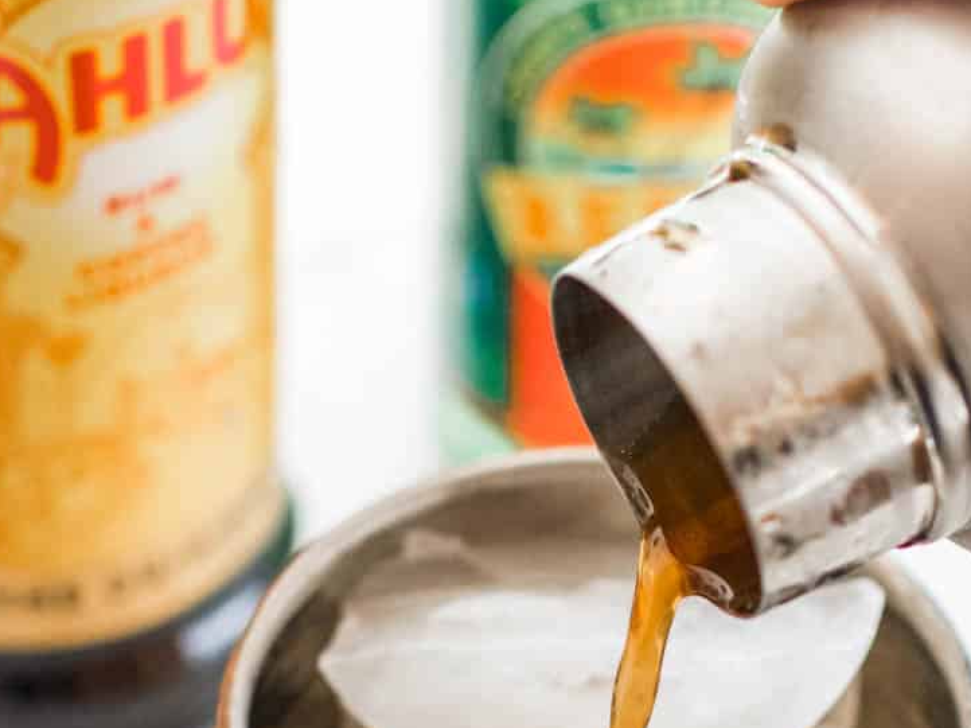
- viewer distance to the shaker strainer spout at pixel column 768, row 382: 0.382 m
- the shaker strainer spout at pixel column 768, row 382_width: 0.041 m
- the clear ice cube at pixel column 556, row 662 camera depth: 0.482 m
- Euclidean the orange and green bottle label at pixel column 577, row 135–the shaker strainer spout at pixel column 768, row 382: 0.217 m
